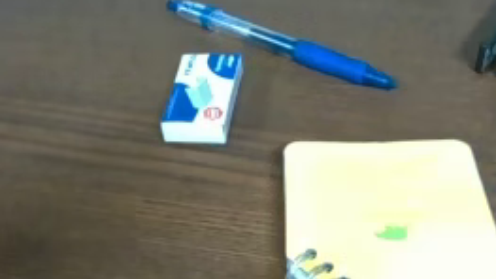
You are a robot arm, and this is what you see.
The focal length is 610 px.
Q1. Not the length, the width: how wide is the small white-blue eraser box?
A1. 3.1 cm

Q2. Which is at less depth: the small white-blue eraser box or the yellow notepad?
A2. the yellow notepad

Q3. Report the depth value at the blue pen.
A3. 31.7 cm

